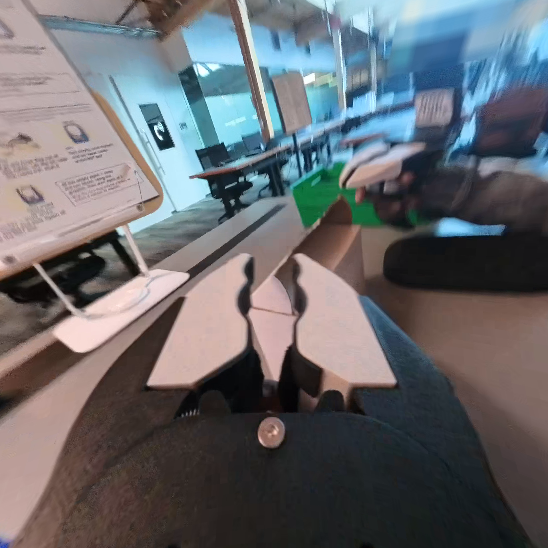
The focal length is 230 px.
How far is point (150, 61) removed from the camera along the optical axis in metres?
4.388

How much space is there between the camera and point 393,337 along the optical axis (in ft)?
0.248

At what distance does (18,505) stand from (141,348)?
278mm

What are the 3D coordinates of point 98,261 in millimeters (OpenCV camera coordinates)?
(-1322, -94, 1733)

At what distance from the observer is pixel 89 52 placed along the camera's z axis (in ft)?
11.841

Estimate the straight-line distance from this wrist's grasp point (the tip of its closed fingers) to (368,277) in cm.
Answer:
24.9

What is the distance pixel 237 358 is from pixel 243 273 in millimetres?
47

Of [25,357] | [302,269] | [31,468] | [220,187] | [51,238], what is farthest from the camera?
[220,187]

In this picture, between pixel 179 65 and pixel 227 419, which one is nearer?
pixel 227 419

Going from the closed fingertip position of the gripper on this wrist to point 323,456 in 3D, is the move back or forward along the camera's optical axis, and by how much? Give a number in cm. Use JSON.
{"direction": "back", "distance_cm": 9.8}

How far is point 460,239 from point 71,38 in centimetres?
568.1

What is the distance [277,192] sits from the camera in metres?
3.466

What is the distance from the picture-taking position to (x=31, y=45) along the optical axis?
1.167ft

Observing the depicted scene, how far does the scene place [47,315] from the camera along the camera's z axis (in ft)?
7.189

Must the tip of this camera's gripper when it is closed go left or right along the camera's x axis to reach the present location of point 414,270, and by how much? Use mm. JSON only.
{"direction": "right", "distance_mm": 186}

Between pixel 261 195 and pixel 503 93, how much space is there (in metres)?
3.333

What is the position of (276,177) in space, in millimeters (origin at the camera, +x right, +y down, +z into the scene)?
(40, -1431, 3425)

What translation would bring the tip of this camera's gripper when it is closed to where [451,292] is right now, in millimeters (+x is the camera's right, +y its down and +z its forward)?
(218, 32, 138)

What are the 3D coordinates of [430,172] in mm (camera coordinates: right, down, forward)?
(204, -133, 300)

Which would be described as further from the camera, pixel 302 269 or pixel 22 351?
pixel 22 351

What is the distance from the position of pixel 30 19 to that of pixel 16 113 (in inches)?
6.66

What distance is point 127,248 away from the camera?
11.749 feet

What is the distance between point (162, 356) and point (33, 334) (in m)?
2.803

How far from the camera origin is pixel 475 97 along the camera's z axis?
1.394 metres

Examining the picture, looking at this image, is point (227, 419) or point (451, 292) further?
point (451, 292)

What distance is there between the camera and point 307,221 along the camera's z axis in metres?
0.561

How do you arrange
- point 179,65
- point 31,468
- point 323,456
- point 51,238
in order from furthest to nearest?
point 179,65
point 51,238
point 31,468
point 323,456
